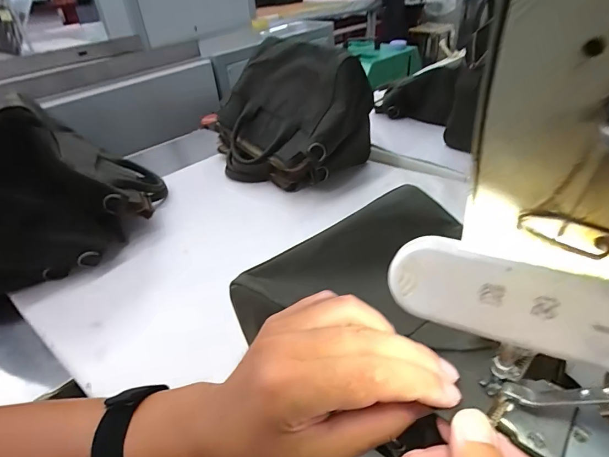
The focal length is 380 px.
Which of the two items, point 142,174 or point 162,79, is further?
point 162,79

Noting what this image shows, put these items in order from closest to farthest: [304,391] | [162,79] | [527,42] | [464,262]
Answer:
[527,42]
[464,262]
[304,391]
[162,79]

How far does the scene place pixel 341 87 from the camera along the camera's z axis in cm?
61.7

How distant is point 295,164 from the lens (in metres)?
0.62

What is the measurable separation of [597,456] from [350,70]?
1.850 ft

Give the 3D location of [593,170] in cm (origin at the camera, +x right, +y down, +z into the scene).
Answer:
(7.2, -1.4, 9.4)

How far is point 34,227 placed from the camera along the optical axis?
17.62 inches

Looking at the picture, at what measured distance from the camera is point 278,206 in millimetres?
640

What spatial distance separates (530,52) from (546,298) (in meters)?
0.06

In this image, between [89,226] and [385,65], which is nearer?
[89,226]

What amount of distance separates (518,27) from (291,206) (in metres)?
0.56

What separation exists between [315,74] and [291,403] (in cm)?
56.7

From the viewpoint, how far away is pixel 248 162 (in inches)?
26.84

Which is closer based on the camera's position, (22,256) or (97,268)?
(22,256)

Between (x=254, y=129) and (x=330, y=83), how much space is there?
0.18 meters

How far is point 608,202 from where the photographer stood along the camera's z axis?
0.10 m

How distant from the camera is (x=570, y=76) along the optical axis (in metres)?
0.08

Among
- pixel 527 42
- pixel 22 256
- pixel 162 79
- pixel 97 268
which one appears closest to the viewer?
pixel 527 42

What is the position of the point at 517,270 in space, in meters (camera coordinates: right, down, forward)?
(0.058, 0.011, 0.103)

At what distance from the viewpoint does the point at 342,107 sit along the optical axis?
615 mm

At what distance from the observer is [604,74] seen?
8.0cm

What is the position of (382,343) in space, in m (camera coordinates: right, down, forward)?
(0.040, 0.059, 0.194)

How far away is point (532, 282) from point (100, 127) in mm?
1356
